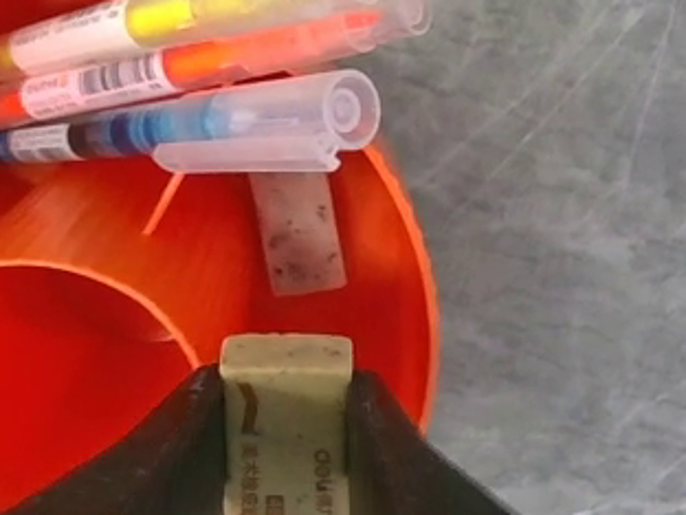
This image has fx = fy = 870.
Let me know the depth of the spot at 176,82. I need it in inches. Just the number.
6.1
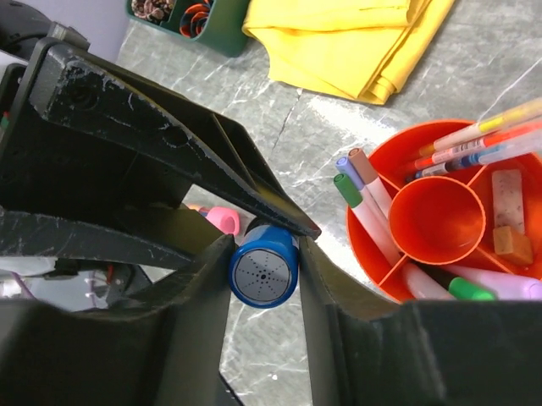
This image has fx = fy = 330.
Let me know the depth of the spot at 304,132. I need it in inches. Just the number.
17.2
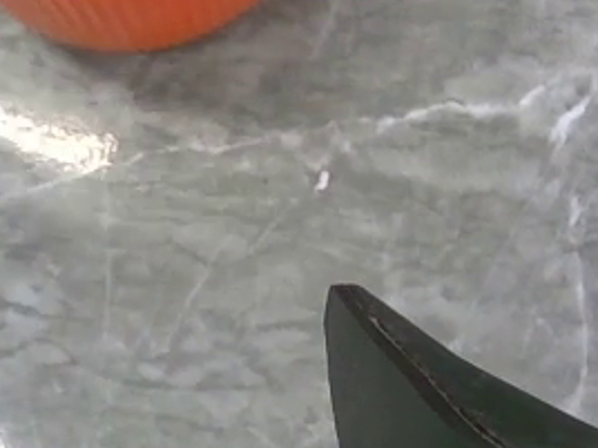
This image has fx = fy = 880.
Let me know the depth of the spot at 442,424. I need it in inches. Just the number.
3.5
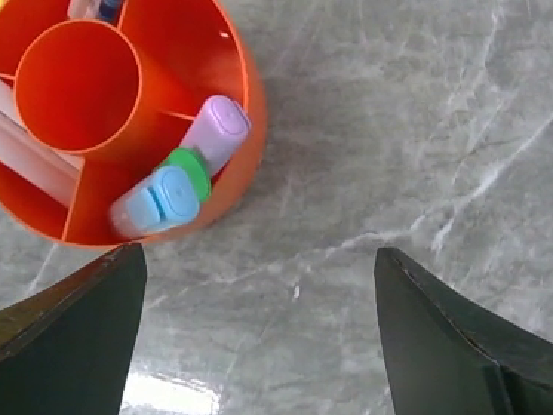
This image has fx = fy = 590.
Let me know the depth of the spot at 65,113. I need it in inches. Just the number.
11.8
